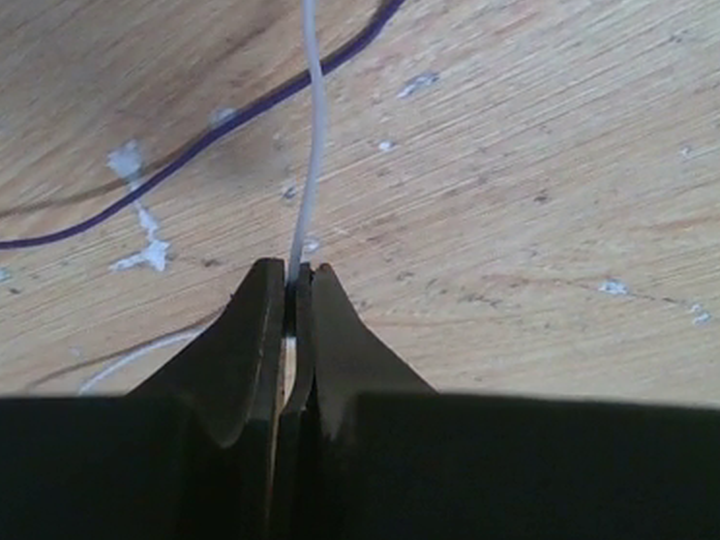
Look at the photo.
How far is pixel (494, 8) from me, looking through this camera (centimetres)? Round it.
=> 13
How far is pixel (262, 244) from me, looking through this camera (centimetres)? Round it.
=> 18
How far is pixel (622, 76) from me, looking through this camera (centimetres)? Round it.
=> 15
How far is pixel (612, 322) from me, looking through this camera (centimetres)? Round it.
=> 21
